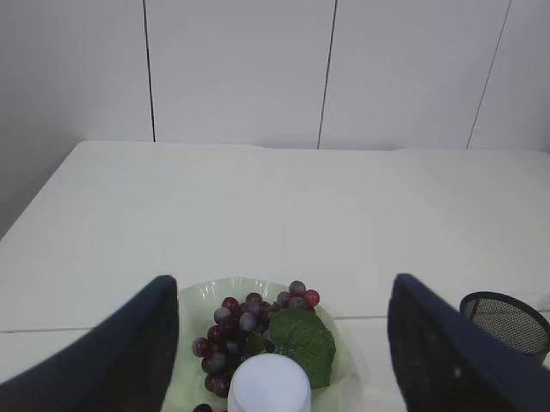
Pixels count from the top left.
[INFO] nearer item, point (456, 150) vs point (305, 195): point (305, 195)
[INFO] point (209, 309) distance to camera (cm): 49
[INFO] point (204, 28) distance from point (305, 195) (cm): 42
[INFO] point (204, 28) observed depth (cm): 91
